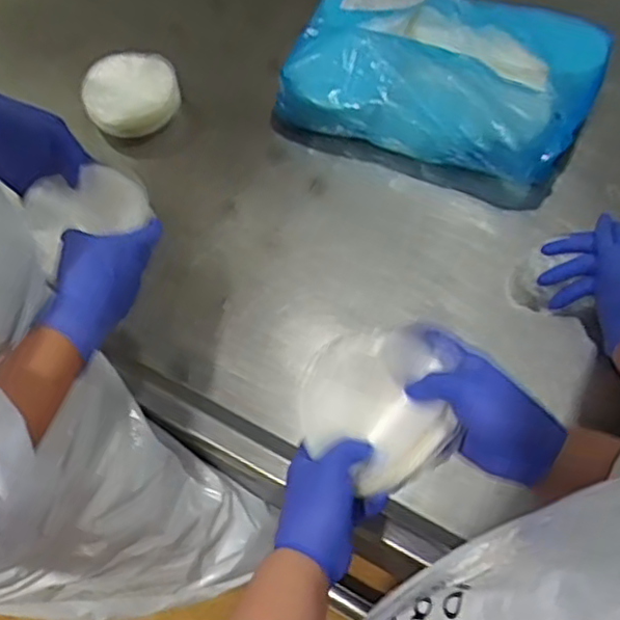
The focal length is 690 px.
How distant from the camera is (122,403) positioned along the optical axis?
0.700 metres

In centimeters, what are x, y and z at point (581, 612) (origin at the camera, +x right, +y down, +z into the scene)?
(7.2, 8.1, 18.4)

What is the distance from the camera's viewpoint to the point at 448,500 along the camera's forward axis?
26.70 inches

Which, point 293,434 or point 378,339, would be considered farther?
point 293,434

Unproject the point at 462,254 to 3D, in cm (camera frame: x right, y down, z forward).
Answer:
(17.8, -6.2, 85.0)

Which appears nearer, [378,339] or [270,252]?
[378,339]

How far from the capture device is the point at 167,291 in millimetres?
804

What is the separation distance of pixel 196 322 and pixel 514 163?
1.426 feet

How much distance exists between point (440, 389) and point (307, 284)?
0.327 meters

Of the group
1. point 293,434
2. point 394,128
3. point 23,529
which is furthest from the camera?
point 394,128

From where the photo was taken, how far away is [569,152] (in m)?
0.902

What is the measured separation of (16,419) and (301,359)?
0.379 metres

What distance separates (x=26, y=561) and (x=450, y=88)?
28.03 inches

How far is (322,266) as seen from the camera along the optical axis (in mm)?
842

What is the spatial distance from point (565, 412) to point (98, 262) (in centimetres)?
55.3

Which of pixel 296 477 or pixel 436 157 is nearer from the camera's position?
pixel 296 477

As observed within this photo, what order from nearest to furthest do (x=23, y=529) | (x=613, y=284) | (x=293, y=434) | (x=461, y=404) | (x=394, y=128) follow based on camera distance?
(x=461, y=404)
(x=23, y=529)
(x=293, y=434)
(x=613, y=284)
(x=394, y=128)

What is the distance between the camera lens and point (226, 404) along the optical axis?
2.424ft

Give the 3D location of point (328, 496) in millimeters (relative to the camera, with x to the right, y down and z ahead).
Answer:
(14, 139, 500)

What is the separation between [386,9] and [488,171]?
0.252 meters

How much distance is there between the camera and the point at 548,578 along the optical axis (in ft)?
0.667

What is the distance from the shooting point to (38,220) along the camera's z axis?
0.626 meters

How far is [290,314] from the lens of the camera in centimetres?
80.3
